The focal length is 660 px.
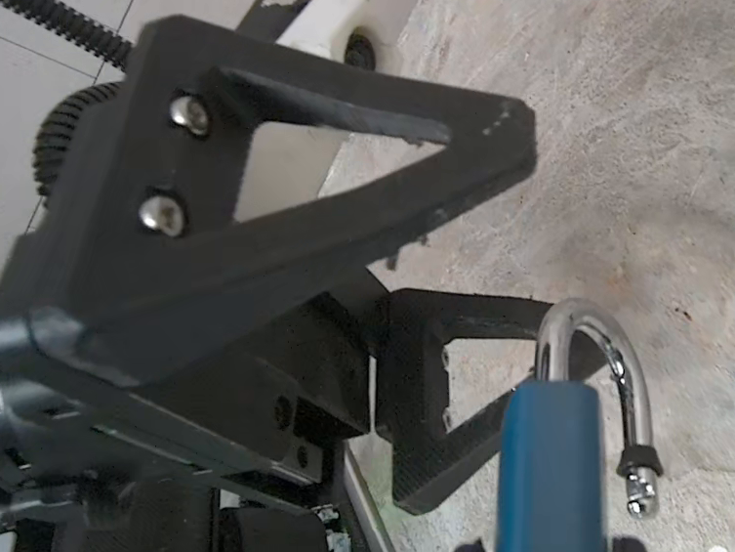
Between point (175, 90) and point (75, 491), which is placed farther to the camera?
point (75, 491)

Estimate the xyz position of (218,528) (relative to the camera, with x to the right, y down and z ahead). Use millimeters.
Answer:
(-66, 113, 363)

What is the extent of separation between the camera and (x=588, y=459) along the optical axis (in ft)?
0.29

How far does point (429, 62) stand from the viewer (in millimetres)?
476

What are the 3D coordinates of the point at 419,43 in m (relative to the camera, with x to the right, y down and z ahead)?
(0.041, -0.165, 0.494)

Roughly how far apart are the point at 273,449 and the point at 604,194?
7.95 inches

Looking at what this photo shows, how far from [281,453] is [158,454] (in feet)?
0.08

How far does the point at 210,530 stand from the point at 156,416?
230mm

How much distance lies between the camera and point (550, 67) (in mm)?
359

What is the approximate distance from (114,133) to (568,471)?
99 mm

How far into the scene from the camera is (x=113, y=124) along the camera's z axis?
0.445 ft

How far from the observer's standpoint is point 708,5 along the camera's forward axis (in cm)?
27.1

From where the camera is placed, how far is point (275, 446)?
168 mm

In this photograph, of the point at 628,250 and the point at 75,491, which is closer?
the point at 75,491

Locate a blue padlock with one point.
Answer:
[548, 467]

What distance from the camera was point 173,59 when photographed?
14.1 centimetres

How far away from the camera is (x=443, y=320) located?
0.22m

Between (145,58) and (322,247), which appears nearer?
(322,247)
